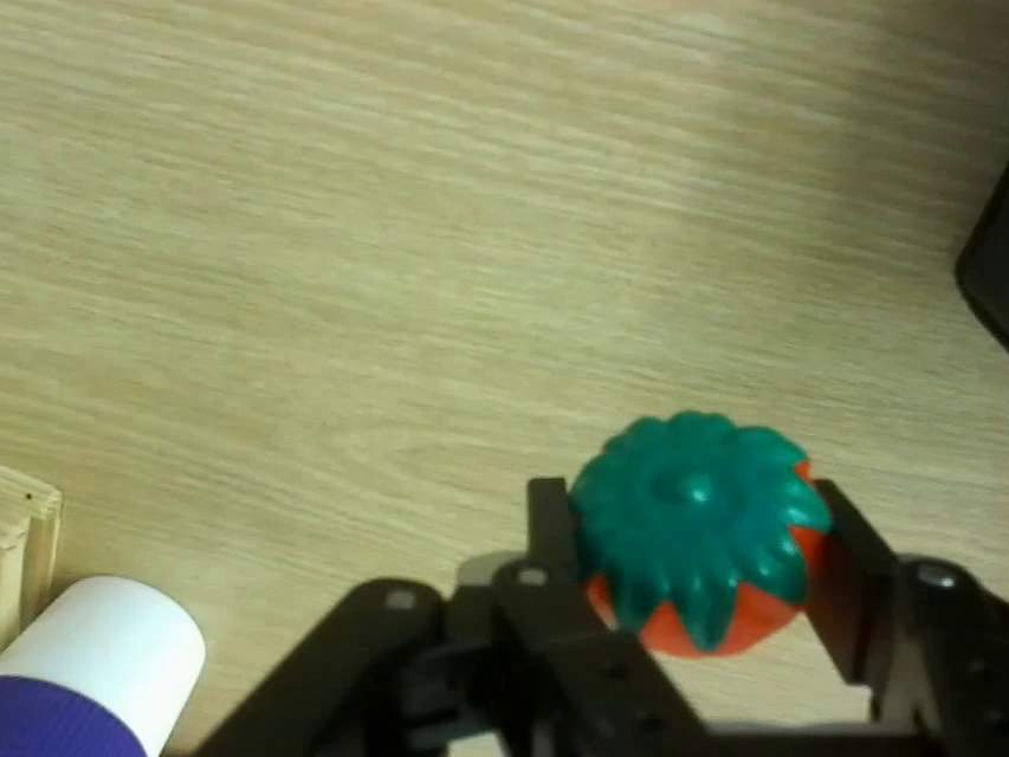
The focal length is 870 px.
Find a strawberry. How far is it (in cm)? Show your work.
Location: (699, 510)
Edge pixels: (688, 411), (720, 655)
Size in pixels = sqrt((720 - 688)**2 + (655 - 411)**2) = 246 px
Physical size ~ 4.3 cm
Distance = focal length * physical size / size in pixels = 870 * 4.3 / 246 = 15.2 cm
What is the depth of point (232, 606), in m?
0.376
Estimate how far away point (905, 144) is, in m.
0.238
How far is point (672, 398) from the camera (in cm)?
29.2
